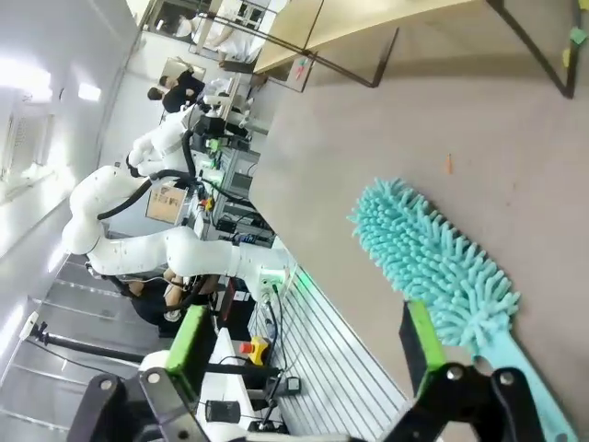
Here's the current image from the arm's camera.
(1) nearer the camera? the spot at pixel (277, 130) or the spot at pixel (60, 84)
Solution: The spot at pixel (277, 130) is closer.
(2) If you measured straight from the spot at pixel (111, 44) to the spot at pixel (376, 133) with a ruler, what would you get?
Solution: About 4.61 meters, straight-line.
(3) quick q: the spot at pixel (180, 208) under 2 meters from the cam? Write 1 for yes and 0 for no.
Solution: 0
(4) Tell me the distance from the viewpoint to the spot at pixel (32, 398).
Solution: Approximately 2.31 meters.
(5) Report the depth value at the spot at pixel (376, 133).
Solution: Approximately 0.57 meters.
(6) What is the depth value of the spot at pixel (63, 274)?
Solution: Depth: 3.95 meters.
